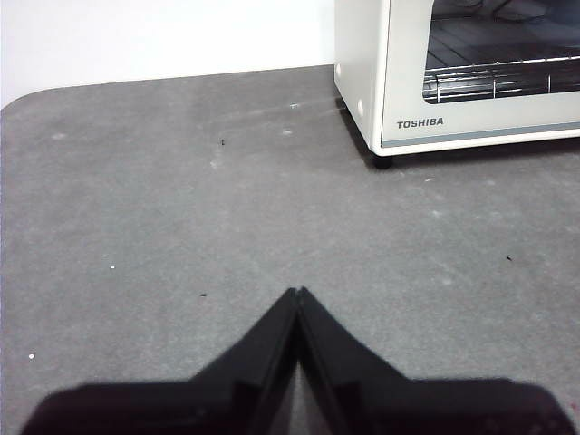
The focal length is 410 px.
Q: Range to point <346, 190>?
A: ~14.7 in
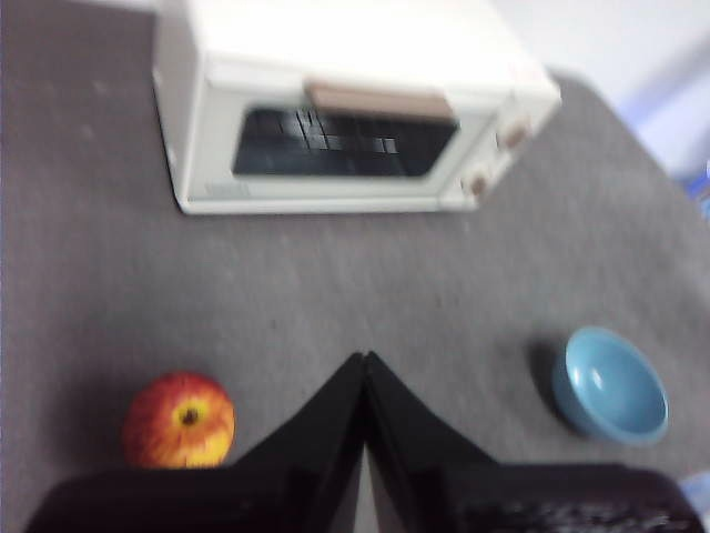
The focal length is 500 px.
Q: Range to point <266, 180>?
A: ~19.2 in
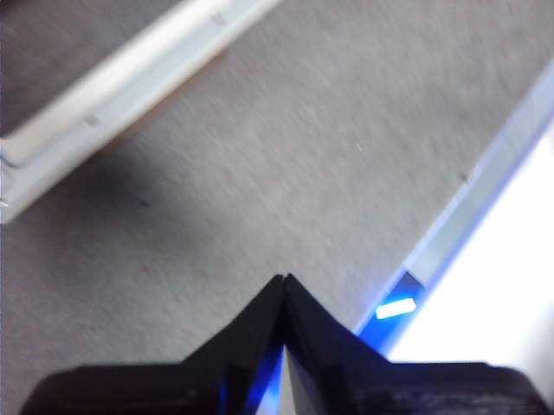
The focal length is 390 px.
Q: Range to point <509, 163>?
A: ~14.9 in
